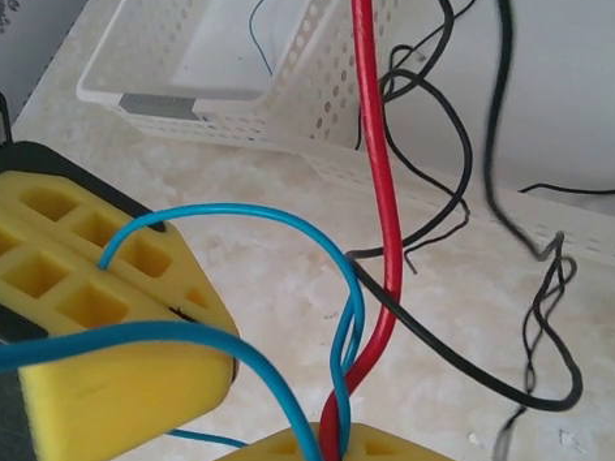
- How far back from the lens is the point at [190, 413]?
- approximately 0.104 meters
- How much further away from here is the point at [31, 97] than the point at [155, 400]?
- approximately 0.552 meters
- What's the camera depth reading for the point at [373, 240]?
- approximately 0.378 meters
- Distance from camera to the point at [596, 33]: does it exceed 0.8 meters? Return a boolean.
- false
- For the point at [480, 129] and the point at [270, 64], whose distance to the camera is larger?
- the point at [270, 64]
